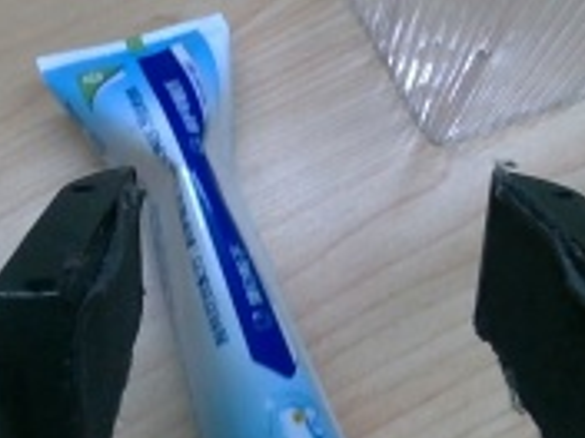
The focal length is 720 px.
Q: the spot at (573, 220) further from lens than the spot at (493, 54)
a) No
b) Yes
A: a) No
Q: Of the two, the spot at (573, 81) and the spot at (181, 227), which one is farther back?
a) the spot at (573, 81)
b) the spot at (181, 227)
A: a) the spot at (573, 81)
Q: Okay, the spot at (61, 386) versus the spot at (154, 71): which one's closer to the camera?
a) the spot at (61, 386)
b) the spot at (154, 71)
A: a) the spot at (61, 386)
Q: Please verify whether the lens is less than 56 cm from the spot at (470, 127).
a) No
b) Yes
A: b) Yes
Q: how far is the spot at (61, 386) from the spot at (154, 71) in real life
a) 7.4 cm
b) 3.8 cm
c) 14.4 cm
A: c) 14.4 cm
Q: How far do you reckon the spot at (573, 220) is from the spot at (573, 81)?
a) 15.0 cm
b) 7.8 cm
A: a) 15.0 cm
